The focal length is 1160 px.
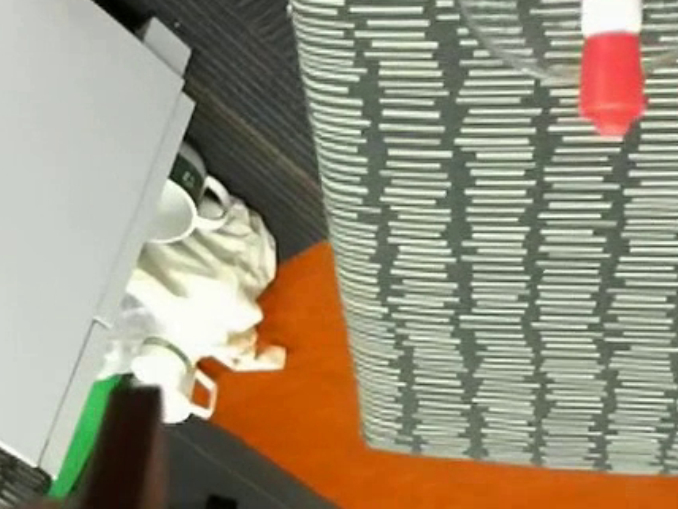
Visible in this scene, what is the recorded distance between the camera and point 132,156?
1041mm

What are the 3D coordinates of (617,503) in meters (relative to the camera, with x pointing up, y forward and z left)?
(-0.357, 1.684, -0.395)

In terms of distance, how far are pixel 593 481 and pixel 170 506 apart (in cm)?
66.0

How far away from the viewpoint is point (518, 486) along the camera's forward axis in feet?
5.529

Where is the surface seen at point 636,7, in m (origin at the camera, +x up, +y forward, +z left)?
(0.073, 0.355, -0.087)

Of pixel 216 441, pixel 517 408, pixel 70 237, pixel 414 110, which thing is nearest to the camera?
pixel 414 110

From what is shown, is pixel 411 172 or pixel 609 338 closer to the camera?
pixel 411 172

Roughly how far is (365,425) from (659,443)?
15.6cm

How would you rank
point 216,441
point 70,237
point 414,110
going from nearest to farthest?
point 414,110, point 70,237, point 216,441

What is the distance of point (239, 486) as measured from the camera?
1.765 meters

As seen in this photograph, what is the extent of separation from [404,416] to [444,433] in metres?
0.025

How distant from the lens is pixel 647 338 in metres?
0.568

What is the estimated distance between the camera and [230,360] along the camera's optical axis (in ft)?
4.784

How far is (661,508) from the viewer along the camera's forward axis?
168.5cm

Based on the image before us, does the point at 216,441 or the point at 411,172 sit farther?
the point at 216,441

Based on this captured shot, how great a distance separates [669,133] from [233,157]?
2.788ft

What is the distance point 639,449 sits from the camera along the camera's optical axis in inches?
24.86

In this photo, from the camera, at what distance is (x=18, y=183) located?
0.937 metres

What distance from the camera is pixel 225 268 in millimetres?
1323

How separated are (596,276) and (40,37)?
0.636 m

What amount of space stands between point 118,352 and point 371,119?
37.00 inches

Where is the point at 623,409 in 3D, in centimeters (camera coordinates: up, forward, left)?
(-8.1, 60.9, -14.6)
